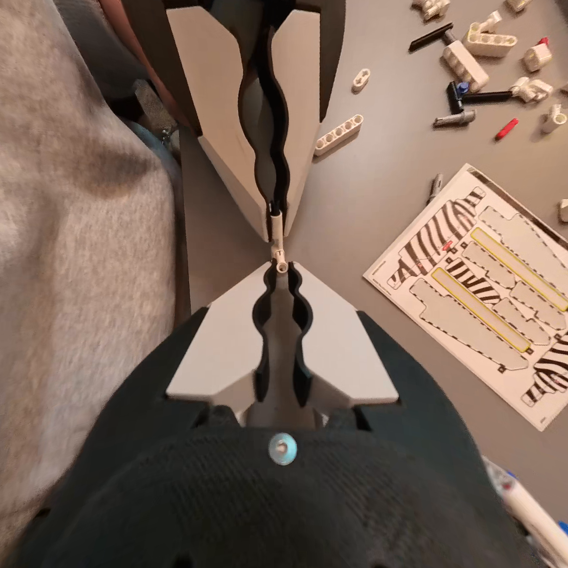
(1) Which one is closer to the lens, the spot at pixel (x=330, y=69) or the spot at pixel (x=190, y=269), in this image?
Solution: The spot at pixel (x=330, y=69)
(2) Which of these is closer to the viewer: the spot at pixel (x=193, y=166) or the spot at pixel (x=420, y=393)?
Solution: The spot at pixel (x=420, y=393)
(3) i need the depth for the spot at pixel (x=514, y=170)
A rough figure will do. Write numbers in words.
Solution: Sixteen centimetres
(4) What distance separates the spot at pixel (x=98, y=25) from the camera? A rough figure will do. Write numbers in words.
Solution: Fourteen centimetres
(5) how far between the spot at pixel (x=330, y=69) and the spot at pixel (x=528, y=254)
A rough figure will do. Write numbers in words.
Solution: Seventeen centimetres
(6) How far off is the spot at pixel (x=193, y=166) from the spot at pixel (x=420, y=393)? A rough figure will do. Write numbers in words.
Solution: Twenty centimetres
